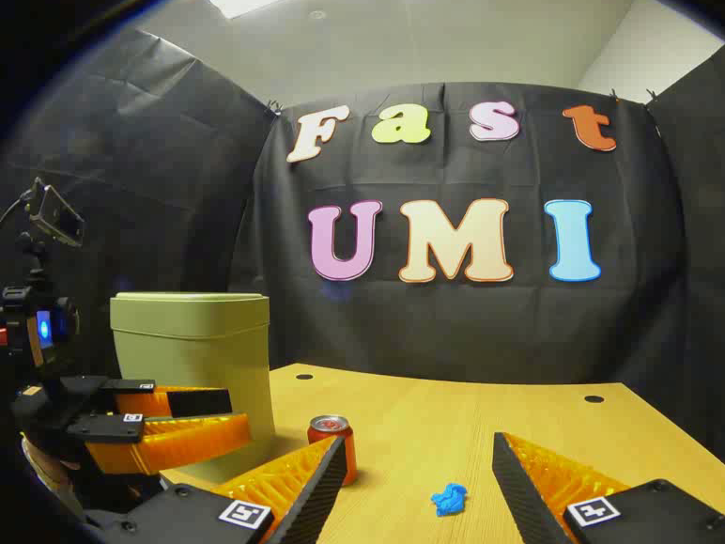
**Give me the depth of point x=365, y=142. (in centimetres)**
119.5

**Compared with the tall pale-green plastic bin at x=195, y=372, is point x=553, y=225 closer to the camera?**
No

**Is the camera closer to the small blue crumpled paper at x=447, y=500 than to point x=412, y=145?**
Yes

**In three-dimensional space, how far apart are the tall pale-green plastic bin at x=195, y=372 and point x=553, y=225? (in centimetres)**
98.9

